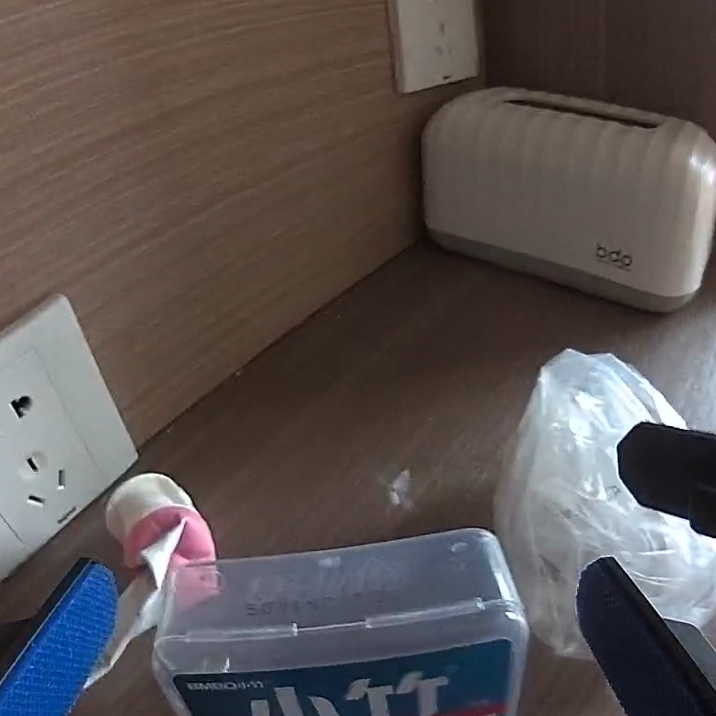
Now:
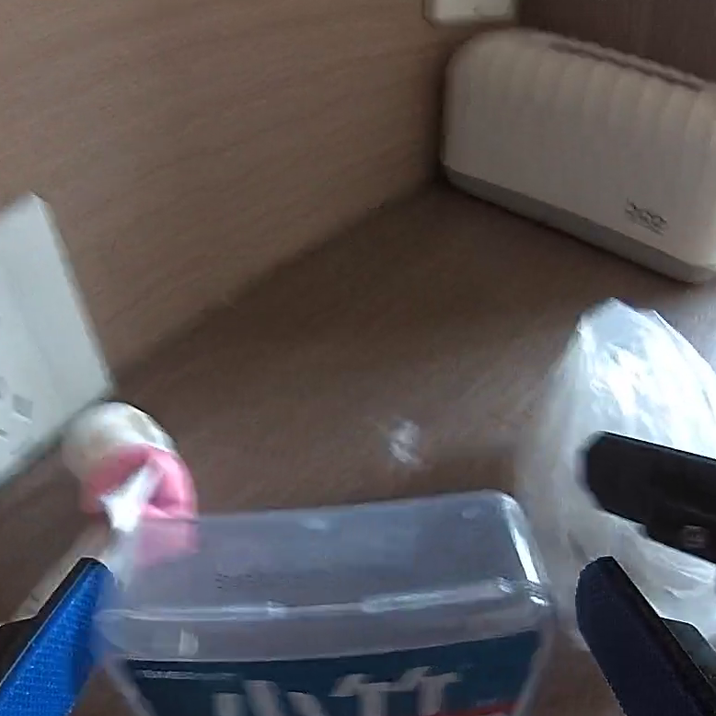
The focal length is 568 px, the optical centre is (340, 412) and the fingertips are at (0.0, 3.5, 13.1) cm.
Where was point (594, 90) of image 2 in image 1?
[555, 140]
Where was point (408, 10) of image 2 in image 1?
[380, 86]
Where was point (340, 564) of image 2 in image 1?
[347, 592]
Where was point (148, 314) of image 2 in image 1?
[170, 392]
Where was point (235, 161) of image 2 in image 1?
[233, 247]
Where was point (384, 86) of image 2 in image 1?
[364, 160]
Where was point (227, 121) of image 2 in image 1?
[223, 211]
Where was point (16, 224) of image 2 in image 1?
[47, 321]
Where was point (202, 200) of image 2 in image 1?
[208, 285]
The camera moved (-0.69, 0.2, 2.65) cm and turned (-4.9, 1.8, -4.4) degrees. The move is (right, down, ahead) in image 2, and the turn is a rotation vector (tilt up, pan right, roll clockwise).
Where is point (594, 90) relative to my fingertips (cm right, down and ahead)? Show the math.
Match in image 1: (555, 140)
Lens distortion: too large to triangulate
Depth ≈ 21.7 cm
Right of the camera ≈ 12.0 cm
Down from the camera ≈ -15.2 cm
From the fingertips = (right, down, depth) − fingertips = (12.0, -15.2, 21.7) − (0.0, 3.5, 13.1) = (12.0, -18.7, 8.6) cm
Would the fingertips close on that exact spot? no
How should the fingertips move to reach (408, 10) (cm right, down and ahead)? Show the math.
Match in image 1: (380, 86)
Lens distortion: too large to triangulate
Depth ≈ 22.5 cm
Right of the camera ≈ 3.3 cm
Down from the camera ≈ -19.6 cm
From the fingertips = (right, down, depth) − fingertips = (3.3, -19.6, 22.5) − (0.0, 3.5, 13.1) = (3.3, -23.1, 9.4) cm
Would the fingertips close on that exact spot? no
